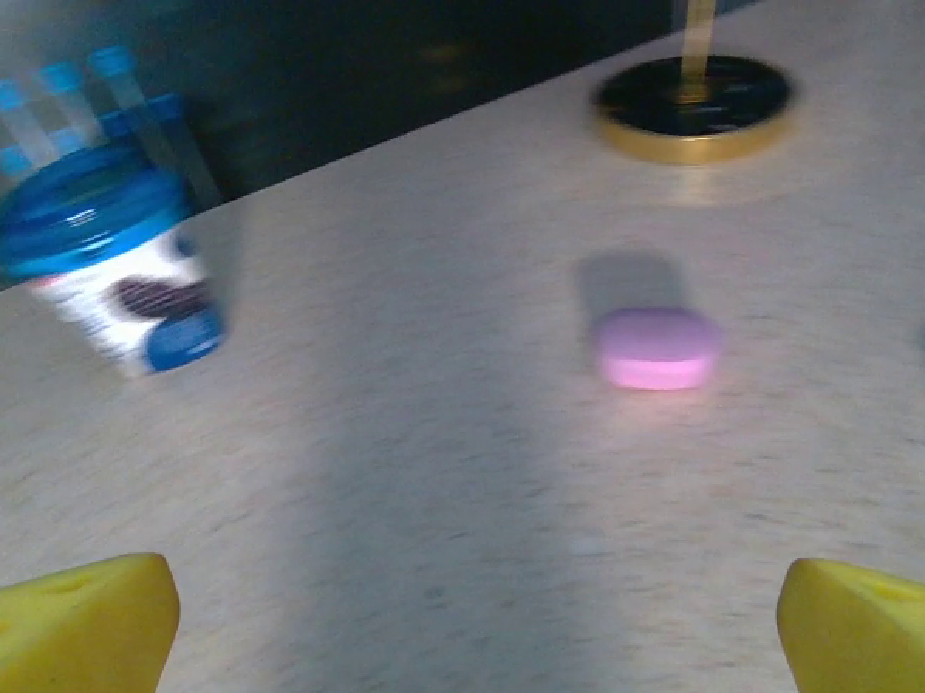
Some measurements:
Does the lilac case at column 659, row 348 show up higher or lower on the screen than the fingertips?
higher
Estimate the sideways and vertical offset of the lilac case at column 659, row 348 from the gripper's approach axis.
right: 8.7 cm, then down: 4.8 cm
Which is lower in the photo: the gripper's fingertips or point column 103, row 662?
point column 103, row 662
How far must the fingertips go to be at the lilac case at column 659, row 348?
roughly 21.8 cm
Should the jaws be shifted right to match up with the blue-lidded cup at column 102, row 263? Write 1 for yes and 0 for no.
0
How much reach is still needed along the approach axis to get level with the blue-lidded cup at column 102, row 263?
roughly 22.4 cm
